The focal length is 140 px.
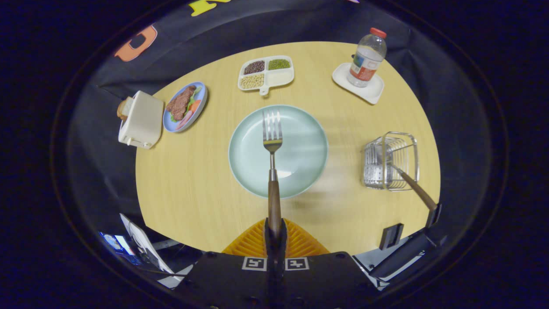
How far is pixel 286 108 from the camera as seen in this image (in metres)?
0.287

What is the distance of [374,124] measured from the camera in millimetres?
261

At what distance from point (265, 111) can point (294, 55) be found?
0.305 metres

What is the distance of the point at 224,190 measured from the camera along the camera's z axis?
0.977 ft

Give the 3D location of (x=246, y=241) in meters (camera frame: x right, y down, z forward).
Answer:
(-0.023, 0.076, 0.087)

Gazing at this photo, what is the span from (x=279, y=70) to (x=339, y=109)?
211 millimetres

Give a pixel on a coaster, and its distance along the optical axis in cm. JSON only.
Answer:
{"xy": [373, 91], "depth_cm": 27.1}

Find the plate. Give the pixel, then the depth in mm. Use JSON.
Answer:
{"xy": [299, 129], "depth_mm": 288}

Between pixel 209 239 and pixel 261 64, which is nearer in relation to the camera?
pixel 209 239

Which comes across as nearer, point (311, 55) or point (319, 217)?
point (319, 217)

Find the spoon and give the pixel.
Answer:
(415, 186)

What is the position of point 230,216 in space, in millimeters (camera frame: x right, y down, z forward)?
(-101, 160, 281)

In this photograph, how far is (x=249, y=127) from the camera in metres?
0.306

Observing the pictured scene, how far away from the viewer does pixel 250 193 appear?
0.284 m

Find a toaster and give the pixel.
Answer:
(141, 120)

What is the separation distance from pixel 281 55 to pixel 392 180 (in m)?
0.538

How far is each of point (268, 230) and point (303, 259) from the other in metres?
0.054

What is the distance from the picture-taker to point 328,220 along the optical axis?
237 mm

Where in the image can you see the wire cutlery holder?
(391, 162)

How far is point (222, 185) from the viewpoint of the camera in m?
0.301

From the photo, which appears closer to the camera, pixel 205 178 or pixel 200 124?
pixel 205 178

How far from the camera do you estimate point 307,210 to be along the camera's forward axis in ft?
0.824

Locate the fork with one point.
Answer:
(272,164)
